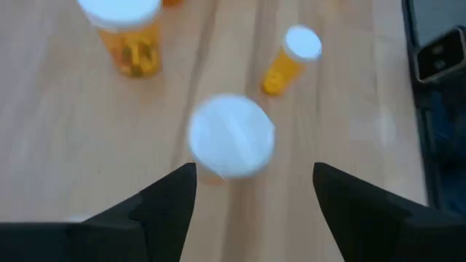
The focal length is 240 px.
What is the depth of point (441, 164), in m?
0.228
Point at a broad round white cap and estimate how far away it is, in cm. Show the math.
Position in the image: (232, 135)
Endpoints: (187, 136), (274, 136)
Span in the image = 274 - 187 = 87 px
Actual span ≈ 4.6 cm
Distance = focal length × actual span / span in the image = 240 × 4.6 / 87 = 12.7 cm
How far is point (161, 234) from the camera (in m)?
0.069
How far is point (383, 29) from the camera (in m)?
0.269
